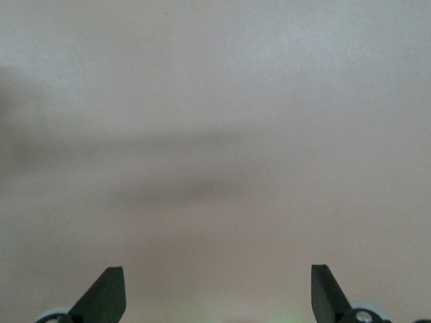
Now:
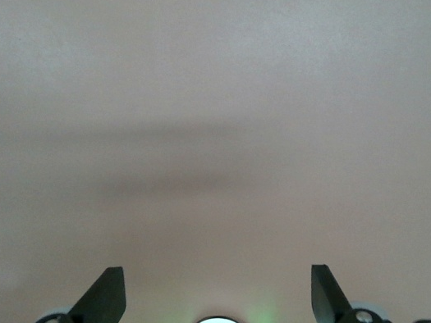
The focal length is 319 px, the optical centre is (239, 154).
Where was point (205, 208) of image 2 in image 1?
[227, 220]
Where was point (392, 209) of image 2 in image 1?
[416, 217]
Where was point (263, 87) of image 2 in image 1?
[283, 98]
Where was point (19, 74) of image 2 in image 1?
[42, 92]
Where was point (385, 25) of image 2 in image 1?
[403, 32]
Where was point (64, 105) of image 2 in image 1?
[86, 121]
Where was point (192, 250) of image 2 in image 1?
[214, 262]
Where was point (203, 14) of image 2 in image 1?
[221, 28]
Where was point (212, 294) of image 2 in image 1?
[235, 307]
